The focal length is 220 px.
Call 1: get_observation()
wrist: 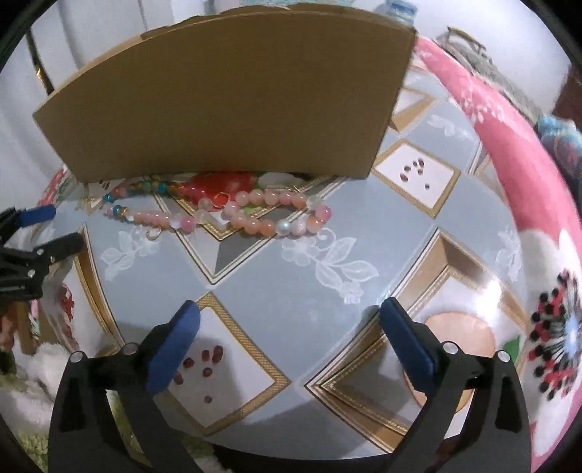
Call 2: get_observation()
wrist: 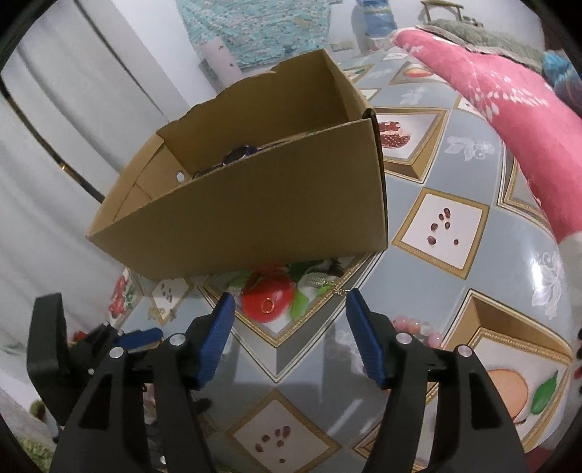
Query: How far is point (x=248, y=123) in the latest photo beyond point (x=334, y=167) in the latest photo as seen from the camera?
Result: 19.2 centimetres
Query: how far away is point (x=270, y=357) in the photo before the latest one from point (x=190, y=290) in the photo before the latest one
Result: 6.0 centimetres
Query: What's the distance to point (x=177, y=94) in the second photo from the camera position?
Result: 127.7 centimetres
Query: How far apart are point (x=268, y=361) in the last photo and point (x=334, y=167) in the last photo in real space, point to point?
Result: 14.1 centimetres
